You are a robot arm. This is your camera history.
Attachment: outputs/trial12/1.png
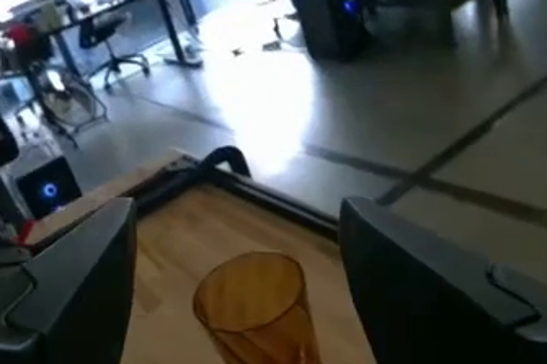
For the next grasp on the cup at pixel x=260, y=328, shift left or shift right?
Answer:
Right.
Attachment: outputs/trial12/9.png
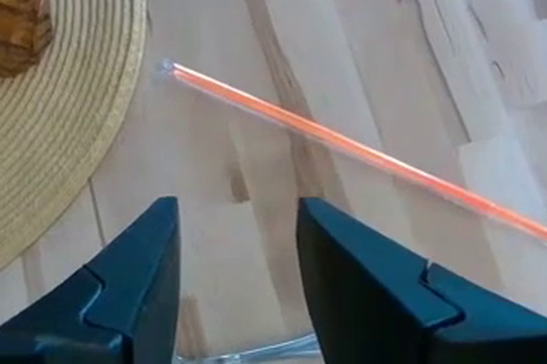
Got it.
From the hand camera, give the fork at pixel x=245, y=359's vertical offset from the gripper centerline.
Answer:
Down by 15.5 cm.
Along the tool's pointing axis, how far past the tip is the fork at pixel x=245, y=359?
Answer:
12.7 cm.
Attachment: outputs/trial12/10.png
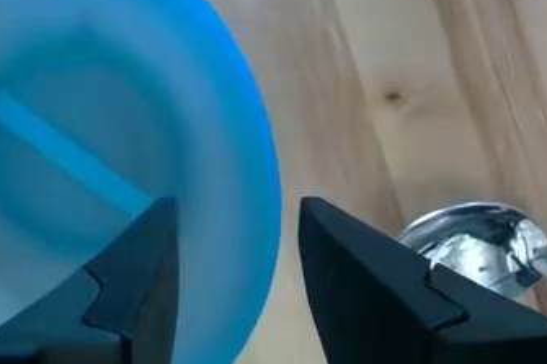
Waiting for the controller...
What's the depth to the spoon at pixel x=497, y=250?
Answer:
18.3 cm.
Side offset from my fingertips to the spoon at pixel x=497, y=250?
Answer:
Right by 9.2 cm.
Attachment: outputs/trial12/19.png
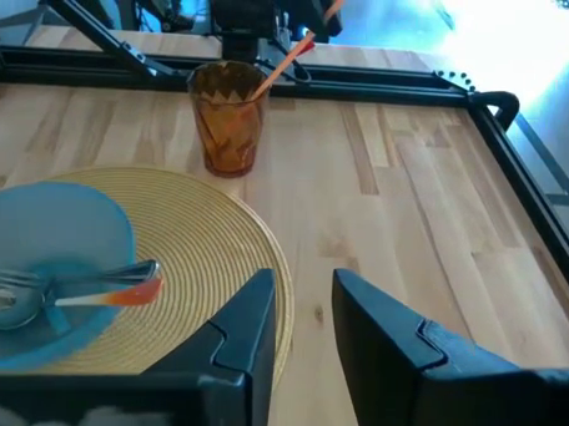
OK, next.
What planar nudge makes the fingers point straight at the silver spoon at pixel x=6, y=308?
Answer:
Left by 23.7 cm, then down by 13.3 cm.
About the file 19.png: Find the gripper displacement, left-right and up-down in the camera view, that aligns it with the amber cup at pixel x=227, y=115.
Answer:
Left by 5.9 cm, then up by 1.1 cm.
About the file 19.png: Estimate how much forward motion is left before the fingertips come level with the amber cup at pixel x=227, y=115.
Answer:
33.4 cm.
